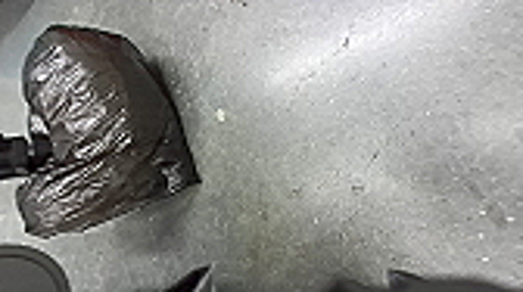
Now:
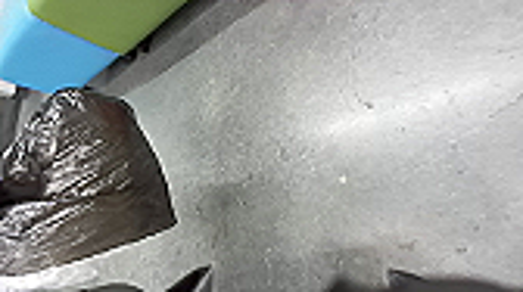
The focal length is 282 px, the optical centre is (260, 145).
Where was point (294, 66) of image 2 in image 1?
out of view
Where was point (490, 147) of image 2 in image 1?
[391, 33]
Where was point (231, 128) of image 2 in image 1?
hidden
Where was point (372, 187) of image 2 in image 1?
[252, 119]
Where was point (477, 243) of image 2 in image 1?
[377, 176]
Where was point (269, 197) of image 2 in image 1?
hidden
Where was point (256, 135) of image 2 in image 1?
hidden
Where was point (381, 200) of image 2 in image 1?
[263, 135]
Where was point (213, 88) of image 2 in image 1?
[77, 20]
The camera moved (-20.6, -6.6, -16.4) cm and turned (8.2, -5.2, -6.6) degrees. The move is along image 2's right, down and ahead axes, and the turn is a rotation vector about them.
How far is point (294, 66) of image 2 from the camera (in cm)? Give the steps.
In image 1: out of view, so can't triangulate
Estimated depth ≈ 77.1 cm
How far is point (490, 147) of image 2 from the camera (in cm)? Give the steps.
In image 1: (391, 33)
Lens distortion: small
Without the rotation = (391, 33) rotated by (-8.2, 5.2, 6.6) degrees = (427, 90)
Disparity in x = 427 - 490 = -63 px
Pixels from centre = 427 - 260 = 167 px
Depth = (focal length × move right - pixels from centre × move ahead) / disparity = (282 × (-20.6) - 167 × (-16.4)) / (-63) = (-5809.2 - (-2738.8)) / (-63) = -3070.4 / (-63) = 48.7 cm
